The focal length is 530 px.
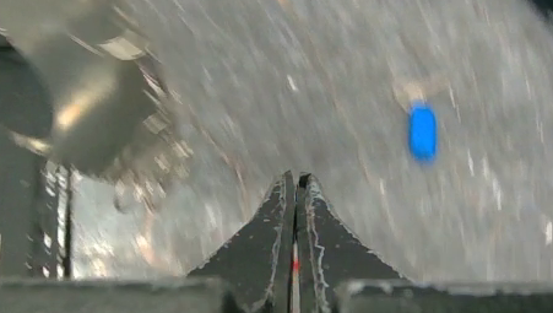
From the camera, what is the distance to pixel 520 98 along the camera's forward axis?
0.43 metres

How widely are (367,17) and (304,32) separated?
0.06m

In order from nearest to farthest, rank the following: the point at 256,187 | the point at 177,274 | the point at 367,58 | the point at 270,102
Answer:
the point at 177,274, the point at 256,187, the point at 270,102, the point at 367,58

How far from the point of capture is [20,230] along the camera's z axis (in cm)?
34.1

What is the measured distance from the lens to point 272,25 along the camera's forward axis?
433 millimetres

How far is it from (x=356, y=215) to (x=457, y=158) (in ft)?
0.32

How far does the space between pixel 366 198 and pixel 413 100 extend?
9.6cm

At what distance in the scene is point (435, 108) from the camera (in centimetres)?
41.7

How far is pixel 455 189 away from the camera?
389 millimetres

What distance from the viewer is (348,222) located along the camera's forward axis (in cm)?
36.8

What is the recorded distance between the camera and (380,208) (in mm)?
376

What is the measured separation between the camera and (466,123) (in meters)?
0.41

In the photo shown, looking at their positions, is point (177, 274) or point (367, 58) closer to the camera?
point (177, 274)

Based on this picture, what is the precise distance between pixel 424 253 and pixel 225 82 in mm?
191

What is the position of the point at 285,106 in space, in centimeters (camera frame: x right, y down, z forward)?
(0.7, -3.9, 40.2)

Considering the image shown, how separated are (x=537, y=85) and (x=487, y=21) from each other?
0.07 metres

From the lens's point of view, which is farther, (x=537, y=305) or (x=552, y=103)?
(x=552, y=103)

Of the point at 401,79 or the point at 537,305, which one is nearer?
the point at 537,305

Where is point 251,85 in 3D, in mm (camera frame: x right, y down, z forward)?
(-18, -55, 406)

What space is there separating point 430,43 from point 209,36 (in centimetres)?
18.8

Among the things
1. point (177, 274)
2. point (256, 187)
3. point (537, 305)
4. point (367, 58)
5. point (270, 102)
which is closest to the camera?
point (537, 305)

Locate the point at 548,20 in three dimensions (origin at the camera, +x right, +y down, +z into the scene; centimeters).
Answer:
(25.1, -12.5, 46.7)

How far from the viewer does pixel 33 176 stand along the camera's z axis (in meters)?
0.36
